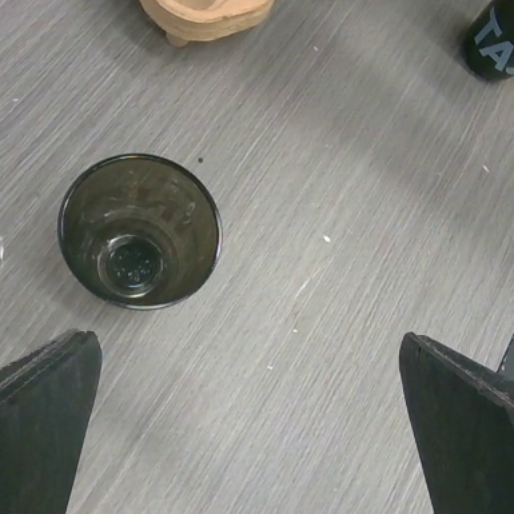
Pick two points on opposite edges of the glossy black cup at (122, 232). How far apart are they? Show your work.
Physical size ≈ 8.7 cm
Edge pixels: (59, 232), (219, 232)
Size in pixels = 219 − 59 = 160 px
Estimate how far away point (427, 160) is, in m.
0.474
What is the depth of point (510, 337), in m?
0.464
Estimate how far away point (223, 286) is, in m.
0.393
